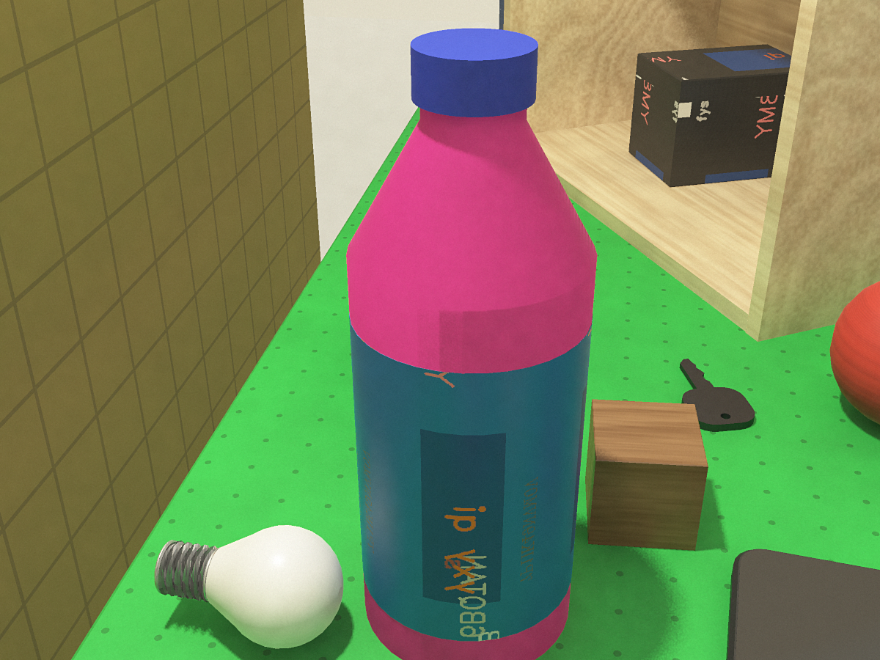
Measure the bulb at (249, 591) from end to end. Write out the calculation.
Actual span ≈ 4.7 cm
Endpoints: (193, 599), (342, 578)
Span in the image = √((342 − 193)² + (599 − 578)²) = 150 px
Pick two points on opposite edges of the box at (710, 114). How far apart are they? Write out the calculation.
Actual span ≈ 8.4 cm
Endpoints: (706, 49), (715, 182)
Span in the image = √((715 − 706)² + (182 − 49)²) = 133 px
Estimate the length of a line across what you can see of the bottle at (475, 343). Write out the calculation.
Actual span ≈ 6.2 cm
Endpoints: (350, 343), (589, 343)
Span in the image = 589 − 350 = 239 px
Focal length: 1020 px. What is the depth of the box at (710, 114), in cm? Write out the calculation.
Distance from the camera = focal length × actual span / span in the image = 1020 × 8.4 / 133 = 64.4 cm
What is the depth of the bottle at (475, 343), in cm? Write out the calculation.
Distance from the camera = focal length × actual span / span in the image = 1020 × 6.2 / 239 = 26.5 cm
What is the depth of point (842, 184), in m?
0.441
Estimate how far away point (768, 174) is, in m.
0.617
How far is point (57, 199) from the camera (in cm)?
46.3
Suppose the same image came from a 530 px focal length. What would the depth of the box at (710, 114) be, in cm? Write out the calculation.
Distance from the camera = focal length × actual span / span in the image = 530 × 8.4 / 133 = 33.5 cm
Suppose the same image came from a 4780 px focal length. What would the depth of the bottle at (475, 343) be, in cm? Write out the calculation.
Distance from the camera = focal length × actual span / span in the image = 4780 × 6.2 / 239 = 124.0 cm
